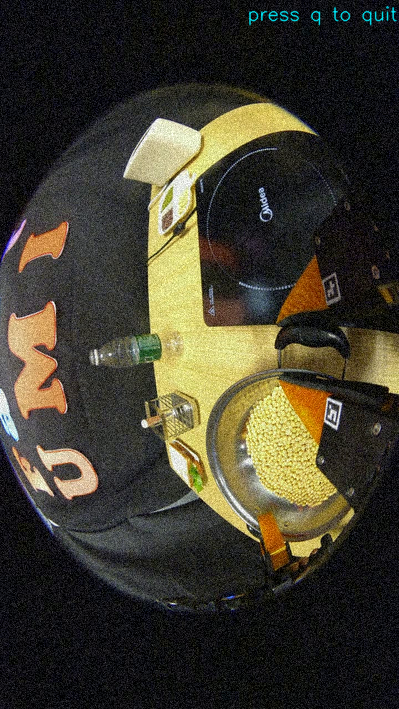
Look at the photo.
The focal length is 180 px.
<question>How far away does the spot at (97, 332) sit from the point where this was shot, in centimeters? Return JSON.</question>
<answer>{"value_cm": 49.9}</answer>
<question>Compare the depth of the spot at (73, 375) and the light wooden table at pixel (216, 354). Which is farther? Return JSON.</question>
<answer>{"value": "spot at (73, 375)"}</answer>
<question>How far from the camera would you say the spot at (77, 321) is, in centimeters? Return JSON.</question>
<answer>{"value_cm": 43.8}</answer>
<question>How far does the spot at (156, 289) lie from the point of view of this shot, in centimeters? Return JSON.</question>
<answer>{"value_cm": 49.0}</answer>
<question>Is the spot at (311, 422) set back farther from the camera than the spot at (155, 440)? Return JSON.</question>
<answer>{"value": false}</answer>
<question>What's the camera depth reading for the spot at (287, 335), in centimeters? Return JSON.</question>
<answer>{"value_cm": 12.0}</answer>
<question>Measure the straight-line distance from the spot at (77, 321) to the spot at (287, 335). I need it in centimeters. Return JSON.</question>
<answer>{"value_cm": 63.9}</answer>
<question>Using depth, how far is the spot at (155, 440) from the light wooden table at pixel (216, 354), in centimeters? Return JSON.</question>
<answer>{"value_cm": 60.2}</answer>
